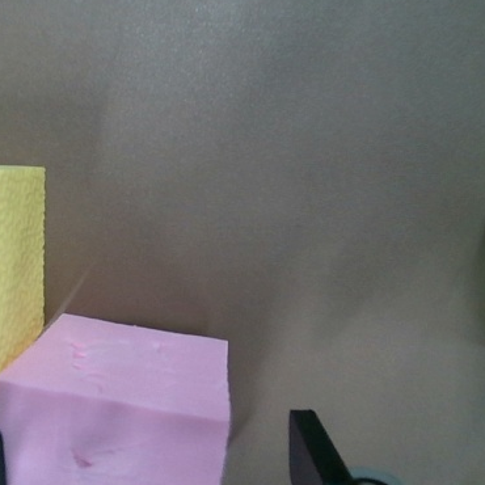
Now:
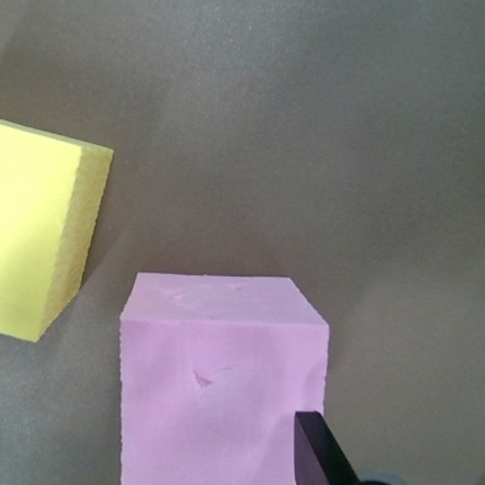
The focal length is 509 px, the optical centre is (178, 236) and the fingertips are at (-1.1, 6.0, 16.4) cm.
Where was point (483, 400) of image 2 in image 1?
[434, 442]
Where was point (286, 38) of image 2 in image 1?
[215, 61]
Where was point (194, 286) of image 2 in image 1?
[112, 340]
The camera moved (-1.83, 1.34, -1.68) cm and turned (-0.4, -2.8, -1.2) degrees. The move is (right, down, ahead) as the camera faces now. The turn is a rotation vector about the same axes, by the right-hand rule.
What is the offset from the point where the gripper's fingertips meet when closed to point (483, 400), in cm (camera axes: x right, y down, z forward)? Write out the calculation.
Same point in image 1: (434, 442)
Lens distortion: small
Without the rotation = (434, 442) rotated by (0.4, 2.8, 1.2) degrees = (461, 449)
Shift in y = 449 - 400 = 49 px
Pixels from centre = 449 - 236 = 213 px
Depth = (focal length * move down - pixels from centre * move ahead) / shift = (509 * 1.34 - 213 * (-1.68)) / 49 = (682.06 - (-357.84)) / 49 = 1039.9 / 49 = 21.2 cm
Right of the camera = (x - centre x) * depth / focal length = (483 - 178) * 21.2 / 509 = 12.7 cm
Down from the camera = (y - centre y) * depth / focal length = (400 - 236) * 21.2 / 509 = 6.8 cm
Offset = (right, down, depth) - fingertips = (12.7, 6.8, 21.2) - (-1.1, 6.0, 16.4) = (13.8, 0.8, 4.8) cm
Is that point where the fingertips would close? no
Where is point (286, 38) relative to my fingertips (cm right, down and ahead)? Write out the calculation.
Same point in image 1: (215, 61)
Lens distortion: small
Without the rotation = (215, 61) rotated by (0.4, 2.8, 1.2) degrees = (244, 57)
Shift in x = 244 - 286 = -42 px
Pixels from centre = 244 - 178 = 66 px
Depth = (focal length * move right - pixels from centre * move ahead) / shift = (509 * (-1.83) - 66 * (-1.68)) / (-42) = (-931.47 - (-110.88)) / (-42) = -820.59 / (-42) = 19.5 cm
Right of the camera = (x - centre x) * depth / focal length = (286 - 178) * 19.5 / 509 = 4.1 cm
Down from the camera = (y - centre y) * depth / focal length = (38 - 236) * 19.5 / 509 = -7.6 cm
Offset = (right, down, depth) - fingertips = (4.1, -7.6, 19.5) - (-1.1, 6.0, 16.4) = (5.2, -13.6, 3.1) cm
Is that point where the fingertips would close? no
